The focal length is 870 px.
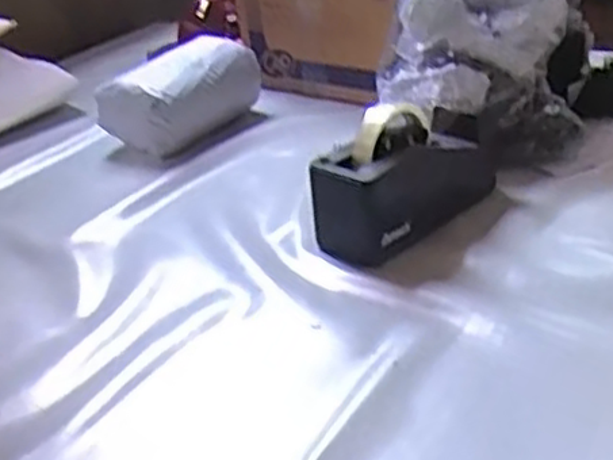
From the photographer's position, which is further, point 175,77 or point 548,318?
point 175,77

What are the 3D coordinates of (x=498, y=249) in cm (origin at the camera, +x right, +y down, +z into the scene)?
(17.6, 1.8, 79.4)

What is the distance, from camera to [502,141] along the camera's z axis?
912 mm

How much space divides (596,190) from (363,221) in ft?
0.860

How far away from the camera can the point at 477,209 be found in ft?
2.857

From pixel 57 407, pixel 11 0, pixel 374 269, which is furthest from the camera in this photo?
pixel 11 0

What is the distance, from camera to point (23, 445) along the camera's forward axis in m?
0.638

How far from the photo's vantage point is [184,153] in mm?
1063

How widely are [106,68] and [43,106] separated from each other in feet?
0.507

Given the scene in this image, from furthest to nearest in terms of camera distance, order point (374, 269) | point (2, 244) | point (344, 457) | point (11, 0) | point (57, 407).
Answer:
point (11, 0)
point (2, 244)
point (374, 269)
point (57, 407)
point (344, 457)

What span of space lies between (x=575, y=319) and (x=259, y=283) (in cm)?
27.5

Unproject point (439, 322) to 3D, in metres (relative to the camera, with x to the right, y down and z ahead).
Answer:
(0.107, 0.075, 0.705)

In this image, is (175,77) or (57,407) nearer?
(57,407)

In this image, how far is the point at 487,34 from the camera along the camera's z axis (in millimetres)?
932

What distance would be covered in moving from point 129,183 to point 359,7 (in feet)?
1.162

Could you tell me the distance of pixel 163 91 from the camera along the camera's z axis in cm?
102.6

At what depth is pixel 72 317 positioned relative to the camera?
806 millimetres

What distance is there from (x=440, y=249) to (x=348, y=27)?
41.1cm

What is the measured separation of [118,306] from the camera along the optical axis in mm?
782

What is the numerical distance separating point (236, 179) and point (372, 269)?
0.267m

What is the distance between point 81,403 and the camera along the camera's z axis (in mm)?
678

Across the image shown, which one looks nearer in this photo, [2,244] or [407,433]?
[407,433]

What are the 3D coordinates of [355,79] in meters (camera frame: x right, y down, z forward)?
(0.063, -0.194, 1.122)
